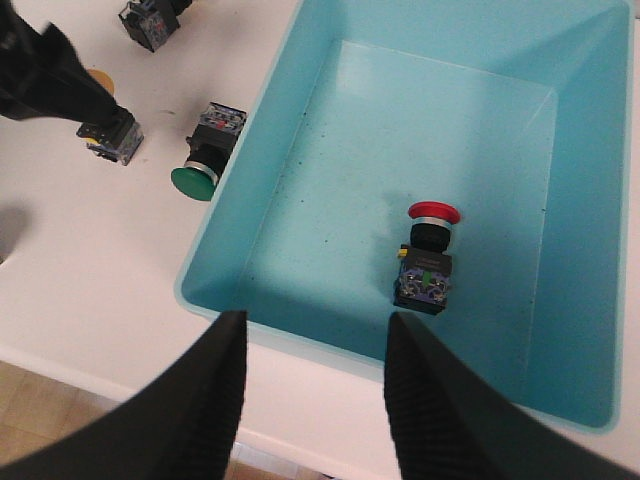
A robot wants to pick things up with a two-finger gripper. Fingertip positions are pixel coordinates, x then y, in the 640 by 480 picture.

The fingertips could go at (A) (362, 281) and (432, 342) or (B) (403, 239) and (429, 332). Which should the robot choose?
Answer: B

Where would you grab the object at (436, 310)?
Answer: [[382, 275], [458, 295]]

